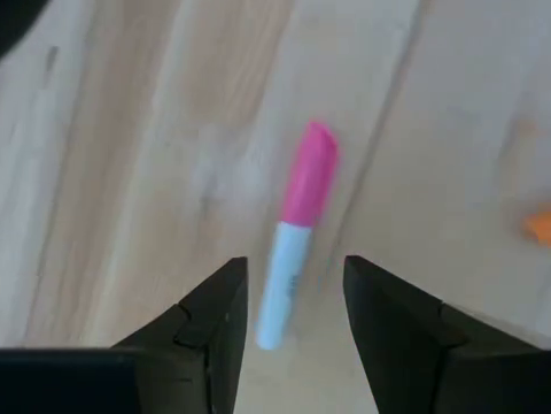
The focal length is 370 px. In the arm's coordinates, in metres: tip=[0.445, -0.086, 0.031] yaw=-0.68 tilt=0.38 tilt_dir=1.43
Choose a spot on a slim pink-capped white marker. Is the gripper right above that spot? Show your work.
Slim pink-capped white marker: at (296, 230)
Where the gripper would land: (310, 257)
Error right in the picture ≈ -0.005 m
Error up in the picture ≈ 0.011 m
Picture right, in the arm's axes = (cos(yaw), sin(yaw)) = (cos(-0.68), sin(-0.68)) = (0.778, -0.629)
Picture up, in the arm's axes = (-sin(yaw), cos(yaw)) = (0.629, 0.778)
Move = error right × picture right + error up × picture up = -0.005 × (0.778, -0.629) + 0.011 × (0.629, 0.778) = (0.003, 0.012) m
Goal = tip + move = (0.445, -0.086) + (0.003, 0.012) = (0.448, -0.074) m
Distance to move = √(0.003² + 0.012²) = 0.012 m
Lined up (within 0.02 m)? 0.012 < 0.02, so yes
